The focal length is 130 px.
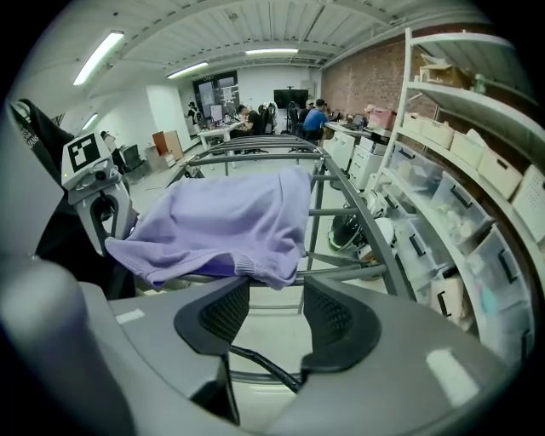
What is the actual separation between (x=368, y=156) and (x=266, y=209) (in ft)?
6.176

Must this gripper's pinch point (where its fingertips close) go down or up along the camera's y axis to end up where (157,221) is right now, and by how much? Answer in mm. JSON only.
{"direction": "up", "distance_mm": 41}

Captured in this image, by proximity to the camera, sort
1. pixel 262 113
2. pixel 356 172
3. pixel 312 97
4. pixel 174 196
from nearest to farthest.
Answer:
pixel 174 196
pixel 356 172
pixel 262 113
pixel 312 97

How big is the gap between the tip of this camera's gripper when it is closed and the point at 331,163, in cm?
31.5

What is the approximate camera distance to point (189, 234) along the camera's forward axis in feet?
0.607

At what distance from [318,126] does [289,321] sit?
10.553 feet

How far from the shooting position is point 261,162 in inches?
103.12

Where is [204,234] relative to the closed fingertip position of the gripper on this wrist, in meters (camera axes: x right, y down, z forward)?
(-0.102, -0.022, 0.079)

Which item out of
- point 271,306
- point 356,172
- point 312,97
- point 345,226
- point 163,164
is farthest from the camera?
point 312,97

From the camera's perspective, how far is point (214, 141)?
295.9cm

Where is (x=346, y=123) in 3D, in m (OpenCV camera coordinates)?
(1.522, -1.930, 2.172)

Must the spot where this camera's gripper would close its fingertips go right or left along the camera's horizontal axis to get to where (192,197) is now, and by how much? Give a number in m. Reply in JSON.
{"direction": "left", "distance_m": 0.152}

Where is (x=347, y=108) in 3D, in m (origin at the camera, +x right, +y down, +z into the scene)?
(1.740, -2.549, 2.297)

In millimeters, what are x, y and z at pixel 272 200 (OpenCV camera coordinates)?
(-2, -23, 203)

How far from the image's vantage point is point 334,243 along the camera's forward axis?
103.1 centimetres

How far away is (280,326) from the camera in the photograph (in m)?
0.705

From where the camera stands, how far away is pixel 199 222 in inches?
7.38

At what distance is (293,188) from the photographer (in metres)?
0.209

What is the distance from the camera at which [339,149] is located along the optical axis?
1649mm

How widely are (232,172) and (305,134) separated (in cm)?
178.9

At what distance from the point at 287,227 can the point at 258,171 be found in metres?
2.291

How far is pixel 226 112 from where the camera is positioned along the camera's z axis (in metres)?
2.632

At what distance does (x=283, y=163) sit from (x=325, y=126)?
1307 mm

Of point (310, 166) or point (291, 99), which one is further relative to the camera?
point (291, 99)

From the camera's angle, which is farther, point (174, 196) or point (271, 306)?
point (271, 306)

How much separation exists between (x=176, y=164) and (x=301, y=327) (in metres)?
4.362

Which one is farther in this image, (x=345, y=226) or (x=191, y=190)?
(x=345, y=226)
